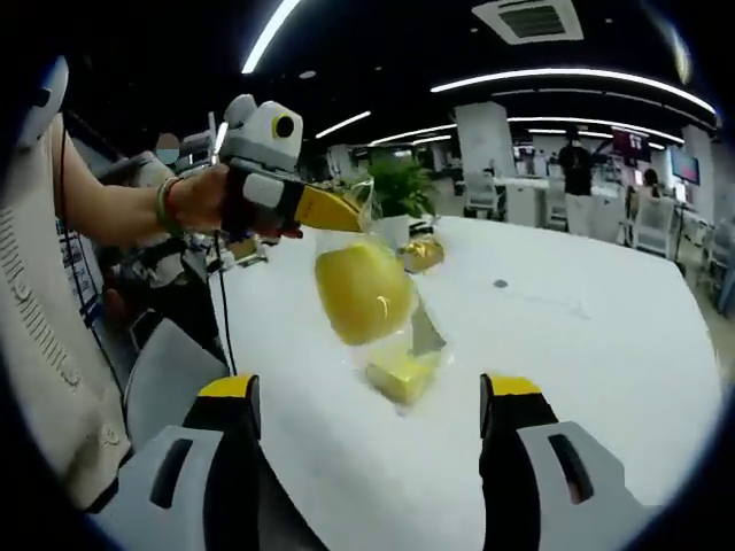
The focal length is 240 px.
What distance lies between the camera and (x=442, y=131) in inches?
183.67

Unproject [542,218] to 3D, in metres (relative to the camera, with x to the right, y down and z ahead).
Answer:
(2.272, -0.701, 2.532)

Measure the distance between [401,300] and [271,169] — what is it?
17.6cm

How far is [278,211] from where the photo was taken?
0.166 metres

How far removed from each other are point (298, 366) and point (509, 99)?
6173mm

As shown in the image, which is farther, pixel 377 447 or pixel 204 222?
pixel 377 447

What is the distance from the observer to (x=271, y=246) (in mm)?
1313

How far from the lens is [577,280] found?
18.46 inches

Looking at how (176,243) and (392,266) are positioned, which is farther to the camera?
(176,243)

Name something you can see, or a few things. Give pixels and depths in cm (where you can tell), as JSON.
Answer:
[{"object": "white worktop", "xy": [551, 344], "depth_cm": 32.4}, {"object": "clear plastic bag", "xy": [381, 248]}]

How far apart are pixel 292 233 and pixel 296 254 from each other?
88.2cm

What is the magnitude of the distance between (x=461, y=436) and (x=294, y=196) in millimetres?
316

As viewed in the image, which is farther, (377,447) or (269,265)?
(269,265)

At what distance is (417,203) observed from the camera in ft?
2.646

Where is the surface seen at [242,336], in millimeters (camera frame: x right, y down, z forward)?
(-303, 156, 513)

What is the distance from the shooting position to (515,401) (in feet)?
0.237

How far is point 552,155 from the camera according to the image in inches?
148.17

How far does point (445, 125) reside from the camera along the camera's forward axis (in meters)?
4.569
